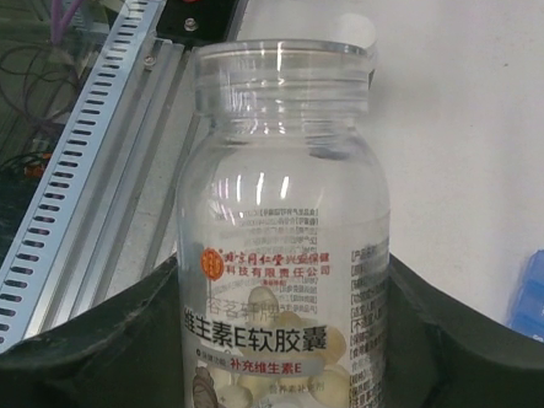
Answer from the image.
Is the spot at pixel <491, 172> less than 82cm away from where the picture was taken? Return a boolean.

true

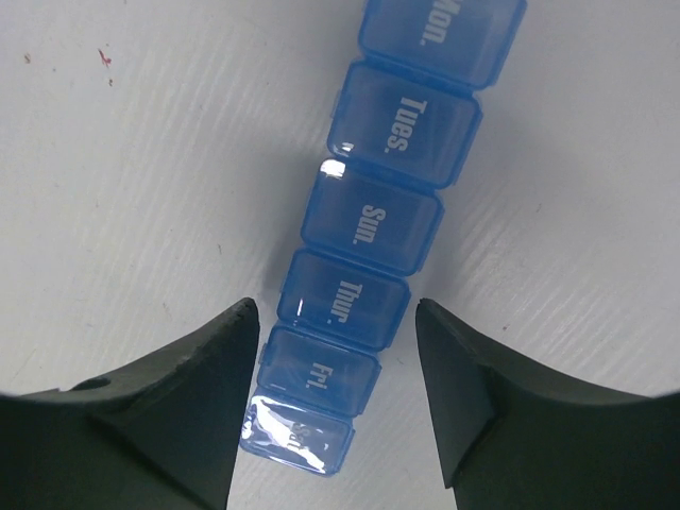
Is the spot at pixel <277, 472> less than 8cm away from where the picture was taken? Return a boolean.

false

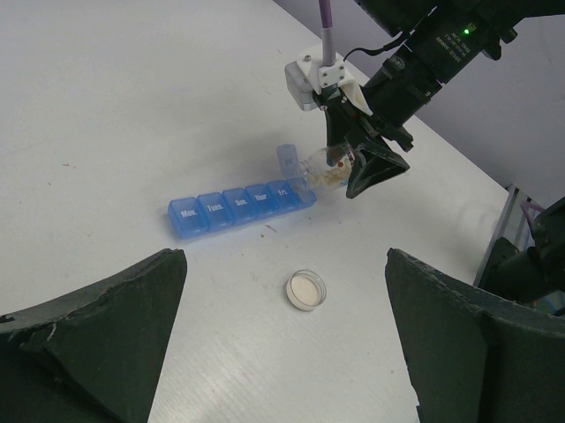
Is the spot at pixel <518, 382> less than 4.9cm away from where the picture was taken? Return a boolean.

false

